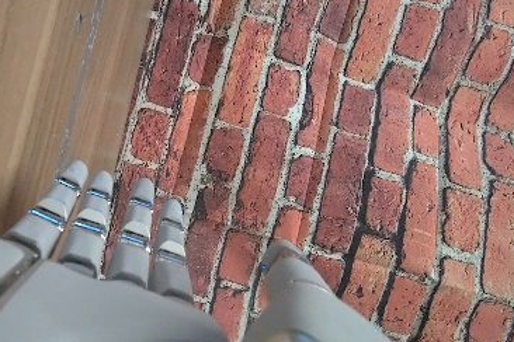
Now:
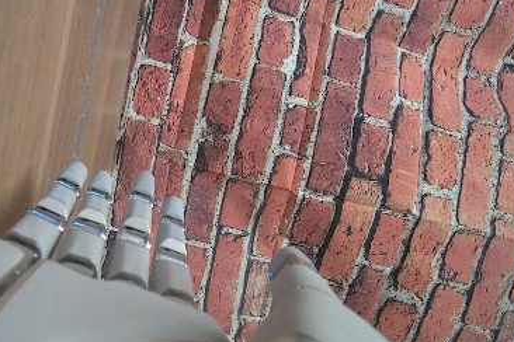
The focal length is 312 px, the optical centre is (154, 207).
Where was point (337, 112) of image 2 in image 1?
[346, 164]
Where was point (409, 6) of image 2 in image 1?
[421, 59]
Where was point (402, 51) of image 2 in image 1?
[414, 103]
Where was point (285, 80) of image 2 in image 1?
[290, 129]
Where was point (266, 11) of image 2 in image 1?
[271, 60]
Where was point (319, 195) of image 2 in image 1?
[326, 252]
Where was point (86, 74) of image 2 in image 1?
[64, 128]
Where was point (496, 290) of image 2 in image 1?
out of view
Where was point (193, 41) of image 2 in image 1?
[195, 86]
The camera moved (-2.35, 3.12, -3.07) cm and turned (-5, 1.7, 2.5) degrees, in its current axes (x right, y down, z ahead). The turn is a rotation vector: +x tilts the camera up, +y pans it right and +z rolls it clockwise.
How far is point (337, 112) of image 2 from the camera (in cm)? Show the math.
Match in image 1: (346, 164)
Lens distortion: small, but non-square pixels can throw off triangulation
Depth ~ 56.5 cm
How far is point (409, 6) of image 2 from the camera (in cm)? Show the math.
Match in image 1: (421, 59)
Lens distortion: small, but non-square pixels can throw off triangulation
Depth ~ 57.2 cm
